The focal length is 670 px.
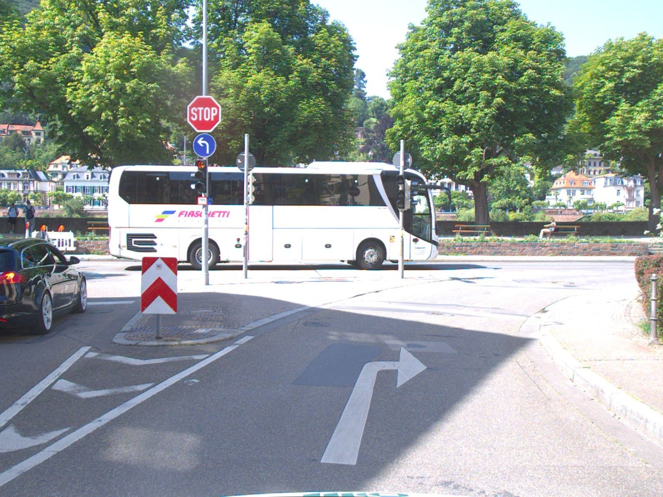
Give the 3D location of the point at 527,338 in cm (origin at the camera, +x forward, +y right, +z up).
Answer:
(1072, 312, -137)

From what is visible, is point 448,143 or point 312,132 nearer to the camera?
point 312,132

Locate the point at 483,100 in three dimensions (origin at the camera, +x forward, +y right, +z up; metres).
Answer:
(38.04, 8.63, 8.04)

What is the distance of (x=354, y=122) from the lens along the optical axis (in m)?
38.0

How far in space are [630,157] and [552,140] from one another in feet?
38.1

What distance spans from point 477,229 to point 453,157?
189 inches

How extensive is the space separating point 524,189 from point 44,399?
35.9 metres

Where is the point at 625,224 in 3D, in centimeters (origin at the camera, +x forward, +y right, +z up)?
(4746, 2070, 164)

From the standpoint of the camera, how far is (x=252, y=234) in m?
23.8

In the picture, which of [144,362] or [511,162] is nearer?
[144,362]

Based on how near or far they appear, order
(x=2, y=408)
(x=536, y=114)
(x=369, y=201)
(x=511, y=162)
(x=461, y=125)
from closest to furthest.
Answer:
(x=2, y=408) → (x=369, y=201) → (x=511, y=162) → (x=461, y=125) → (x=536, y=114)

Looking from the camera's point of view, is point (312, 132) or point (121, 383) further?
point (312, 132)

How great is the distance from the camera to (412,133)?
148 feet

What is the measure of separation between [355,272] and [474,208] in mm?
21170

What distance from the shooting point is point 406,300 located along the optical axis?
1548cm

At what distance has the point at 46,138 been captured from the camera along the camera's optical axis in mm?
36183

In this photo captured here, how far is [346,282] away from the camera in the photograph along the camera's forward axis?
1889 centimetres

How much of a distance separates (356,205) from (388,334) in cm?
1406

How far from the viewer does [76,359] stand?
325 inches

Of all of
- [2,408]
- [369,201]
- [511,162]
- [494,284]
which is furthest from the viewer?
[511,162]

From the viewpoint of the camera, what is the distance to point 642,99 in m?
40.9

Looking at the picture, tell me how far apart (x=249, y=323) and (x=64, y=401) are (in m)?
5.16

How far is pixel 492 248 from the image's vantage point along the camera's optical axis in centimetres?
3522
